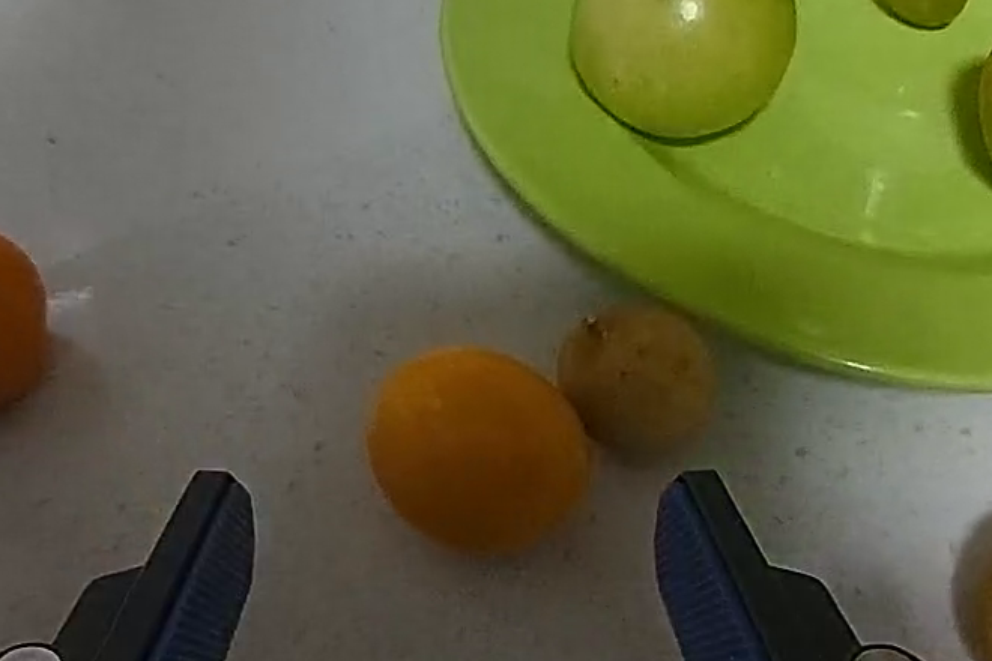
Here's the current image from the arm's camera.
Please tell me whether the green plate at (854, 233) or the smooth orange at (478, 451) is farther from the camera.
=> I'd go with the green plate.
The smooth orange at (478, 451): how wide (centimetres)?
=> About 3 cm, judging by the image.
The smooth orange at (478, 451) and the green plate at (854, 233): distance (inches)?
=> My estimate is 4 in.
